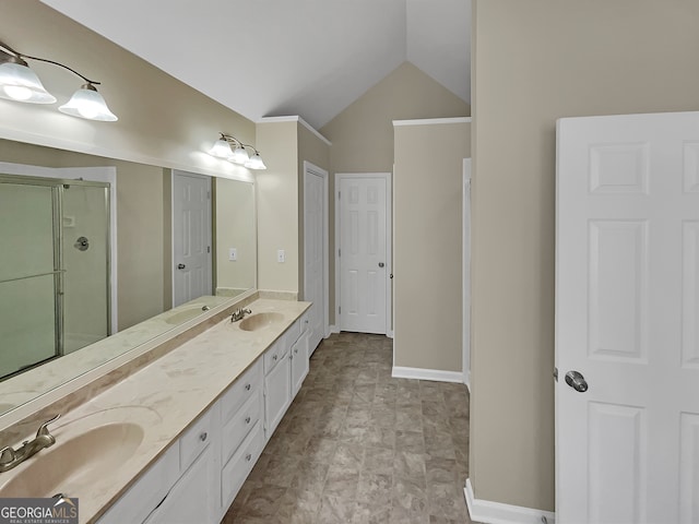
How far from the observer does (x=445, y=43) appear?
3195 millimetres

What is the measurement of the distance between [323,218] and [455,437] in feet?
9.17

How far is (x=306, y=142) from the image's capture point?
3.54m

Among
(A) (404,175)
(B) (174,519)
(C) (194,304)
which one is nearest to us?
(B) (174,519)

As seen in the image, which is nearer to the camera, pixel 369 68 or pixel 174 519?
pixel 174 519

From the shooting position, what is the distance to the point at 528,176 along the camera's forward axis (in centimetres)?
159

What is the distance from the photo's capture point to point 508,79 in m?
1.58

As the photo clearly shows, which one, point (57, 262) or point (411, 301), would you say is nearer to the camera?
point (57, 262)

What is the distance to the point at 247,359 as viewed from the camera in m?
1.87

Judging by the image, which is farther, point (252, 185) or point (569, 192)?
point (252, 185)

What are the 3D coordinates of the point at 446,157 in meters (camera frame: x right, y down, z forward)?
(0.85, -0.92, 3.09)

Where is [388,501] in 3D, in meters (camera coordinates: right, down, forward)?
(0.20, 1.26, 1.84)

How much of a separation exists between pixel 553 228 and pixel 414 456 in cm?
159

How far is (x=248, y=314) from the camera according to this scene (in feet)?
8.98

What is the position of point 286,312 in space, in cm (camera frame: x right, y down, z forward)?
(-50, 40, 277)

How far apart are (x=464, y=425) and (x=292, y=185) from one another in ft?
8.04

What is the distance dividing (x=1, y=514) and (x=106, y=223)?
1.08 meters

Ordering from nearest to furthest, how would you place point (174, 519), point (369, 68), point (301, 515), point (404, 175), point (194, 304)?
point (174, 519), point (301, 515), point (194, 304), point (404, 175), point (369, 68)

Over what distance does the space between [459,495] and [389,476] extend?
1.27 feet

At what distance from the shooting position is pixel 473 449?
68.7 inches

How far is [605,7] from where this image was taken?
149cm

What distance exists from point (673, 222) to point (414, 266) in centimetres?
205

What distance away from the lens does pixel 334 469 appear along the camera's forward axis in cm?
207
